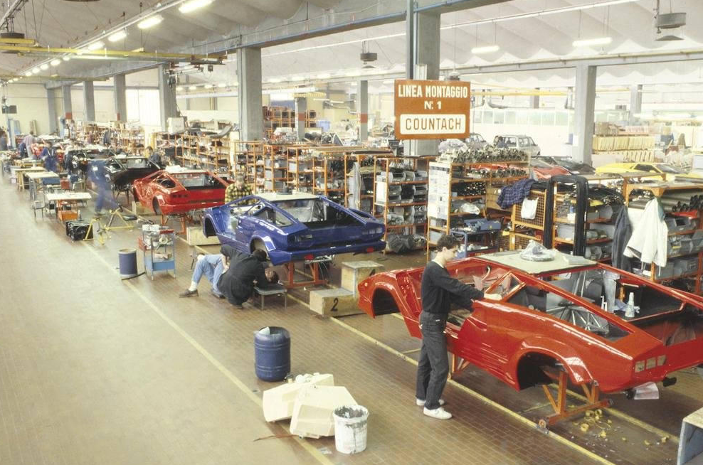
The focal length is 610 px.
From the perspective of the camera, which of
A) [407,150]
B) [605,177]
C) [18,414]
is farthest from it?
[407,150]

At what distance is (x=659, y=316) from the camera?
242 inches

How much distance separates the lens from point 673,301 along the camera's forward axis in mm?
6483

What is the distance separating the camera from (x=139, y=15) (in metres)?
17.3

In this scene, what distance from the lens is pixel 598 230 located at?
32.6 feet

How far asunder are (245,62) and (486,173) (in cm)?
1316

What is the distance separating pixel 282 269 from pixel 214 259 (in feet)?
7.96

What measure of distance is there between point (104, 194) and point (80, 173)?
626 centimetres

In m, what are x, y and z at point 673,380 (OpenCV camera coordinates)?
(3.06, 1.40, 5.75)

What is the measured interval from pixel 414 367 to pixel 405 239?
21.2 ft

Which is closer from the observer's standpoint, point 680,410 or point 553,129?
point 680,410

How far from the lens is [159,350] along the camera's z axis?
7.99 m

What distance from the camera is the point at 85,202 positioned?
2188cm

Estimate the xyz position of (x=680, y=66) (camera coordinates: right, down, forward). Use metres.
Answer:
(15.91, -8.03, 29.29)

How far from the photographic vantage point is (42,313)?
9.53 meters

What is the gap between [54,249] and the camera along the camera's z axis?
46.5 ft

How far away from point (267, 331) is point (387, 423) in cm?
175

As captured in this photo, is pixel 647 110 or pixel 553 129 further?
pixel 647 110

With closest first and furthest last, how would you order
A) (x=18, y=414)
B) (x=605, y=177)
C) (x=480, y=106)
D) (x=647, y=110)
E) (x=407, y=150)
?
(x=18, y=414) → (x=605, y=177) → (x=407, y=150) → (x=480, y=106) → (x=647, y=110)

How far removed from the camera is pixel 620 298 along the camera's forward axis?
6953 millimetres

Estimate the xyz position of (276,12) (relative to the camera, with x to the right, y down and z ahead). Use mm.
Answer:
(-2338, -6868, 19108)

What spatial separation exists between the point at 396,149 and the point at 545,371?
1254 cm

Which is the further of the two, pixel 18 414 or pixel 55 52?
pixel 55 52
